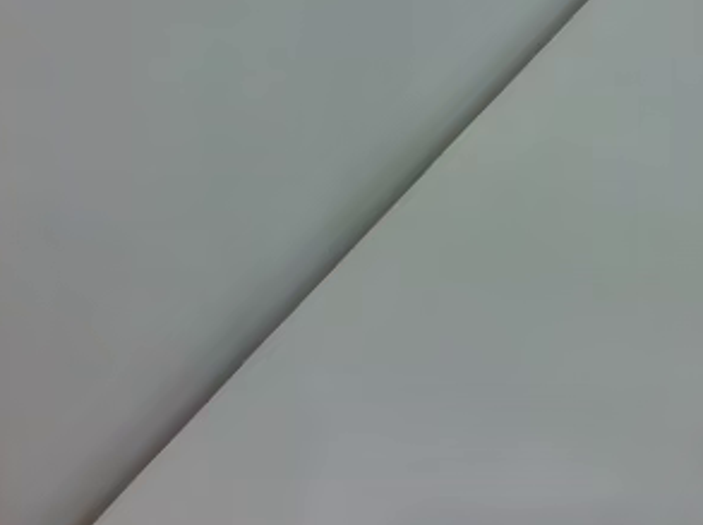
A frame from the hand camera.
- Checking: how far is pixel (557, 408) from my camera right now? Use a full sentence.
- The z-distance from the camera to pixel (557, 408) is 478 mm.
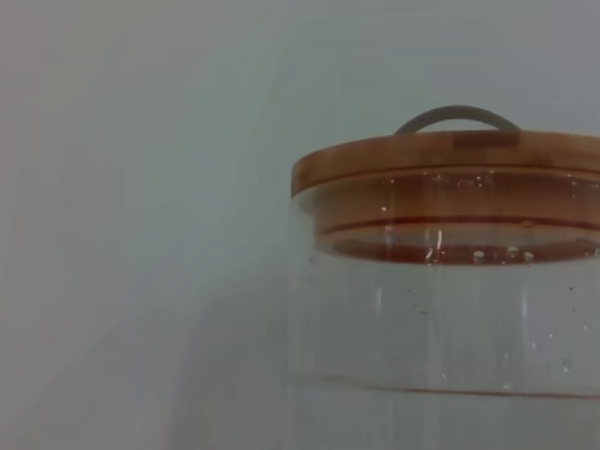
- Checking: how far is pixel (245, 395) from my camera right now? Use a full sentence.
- The z-distance from the camera to pixel (245, 395) is 427 mm.
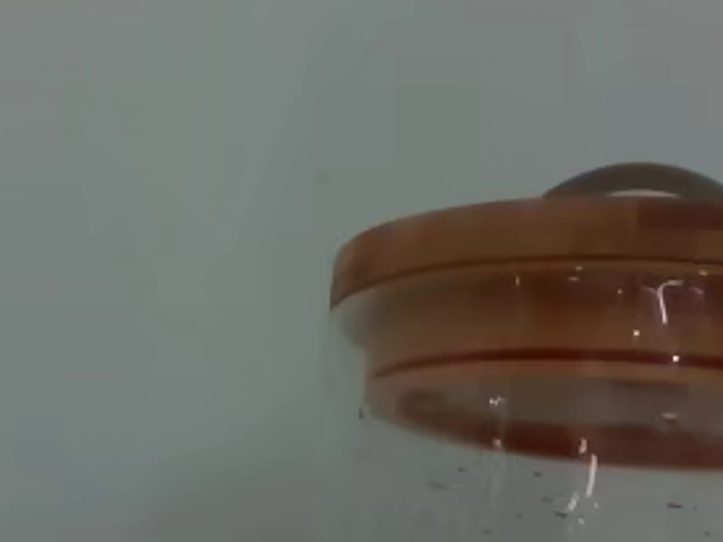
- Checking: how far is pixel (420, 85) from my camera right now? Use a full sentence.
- The z-distance from the camera to pixel (420, 85) is 500 mm.
